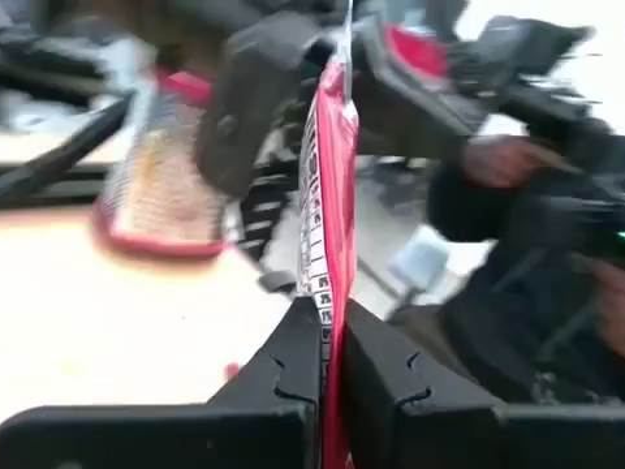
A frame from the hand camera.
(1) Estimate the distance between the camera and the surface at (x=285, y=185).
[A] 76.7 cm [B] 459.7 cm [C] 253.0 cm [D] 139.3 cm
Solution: [A] 76.7 cm
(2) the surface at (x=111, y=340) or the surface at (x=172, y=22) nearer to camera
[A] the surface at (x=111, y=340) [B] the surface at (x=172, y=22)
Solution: [B] the surface at (x=172, y=22)
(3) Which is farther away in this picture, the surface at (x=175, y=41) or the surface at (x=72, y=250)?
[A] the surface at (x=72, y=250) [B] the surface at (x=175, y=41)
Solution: [A] the surface at (x=72, y=250)
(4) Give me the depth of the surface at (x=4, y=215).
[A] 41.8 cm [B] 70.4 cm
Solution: [A] 41.8 cm
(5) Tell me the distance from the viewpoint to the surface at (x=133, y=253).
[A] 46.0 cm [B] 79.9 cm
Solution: [A] 46.0 cm
